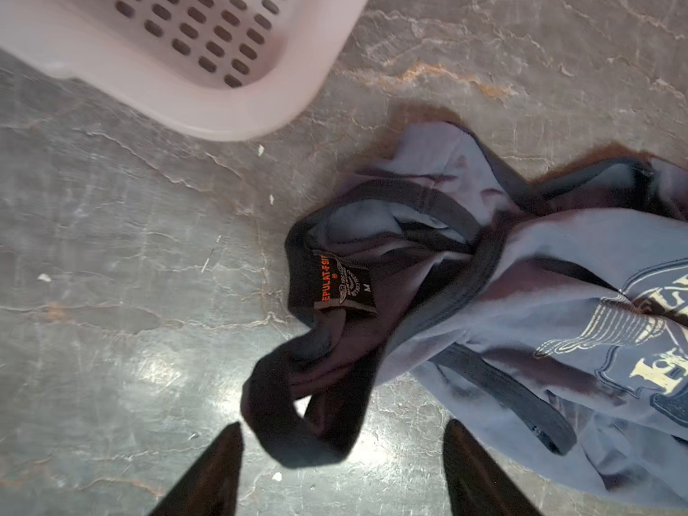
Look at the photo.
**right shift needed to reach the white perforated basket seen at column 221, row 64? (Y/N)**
N

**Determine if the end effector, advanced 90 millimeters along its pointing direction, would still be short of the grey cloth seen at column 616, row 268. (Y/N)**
Y

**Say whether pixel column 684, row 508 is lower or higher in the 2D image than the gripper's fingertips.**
lower

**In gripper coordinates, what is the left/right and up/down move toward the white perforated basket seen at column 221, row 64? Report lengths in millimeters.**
left 72 millimeters; up 106 millimeters

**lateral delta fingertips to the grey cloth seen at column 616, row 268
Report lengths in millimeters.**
right 188 millimeters

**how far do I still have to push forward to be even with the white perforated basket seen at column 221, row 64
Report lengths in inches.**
~6 inches

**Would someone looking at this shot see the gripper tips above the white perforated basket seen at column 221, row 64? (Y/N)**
N

